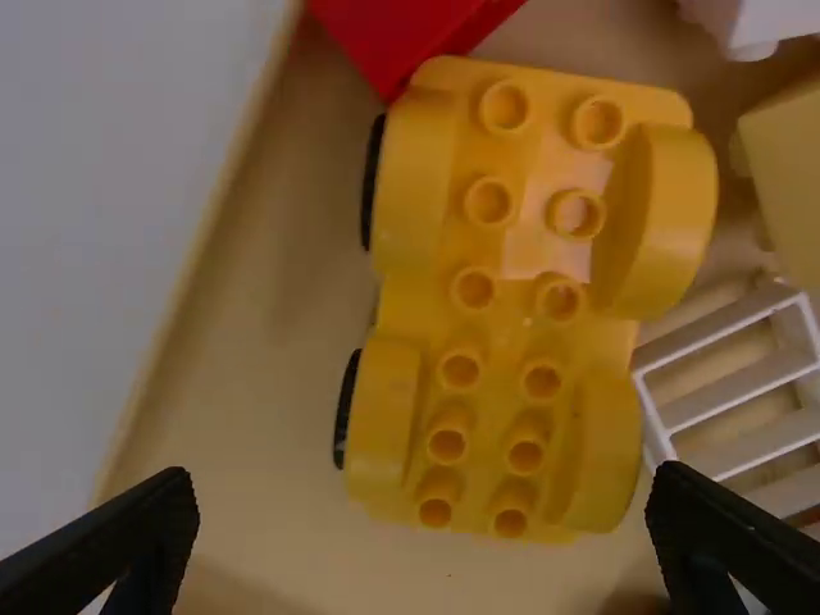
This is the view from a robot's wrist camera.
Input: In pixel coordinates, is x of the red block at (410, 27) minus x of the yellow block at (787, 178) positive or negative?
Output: negative
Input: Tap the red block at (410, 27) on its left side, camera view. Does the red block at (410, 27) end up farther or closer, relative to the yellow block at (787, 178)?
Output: closer
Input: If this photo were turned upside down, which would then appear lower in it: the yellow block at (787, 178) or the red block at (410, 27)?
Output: the red block
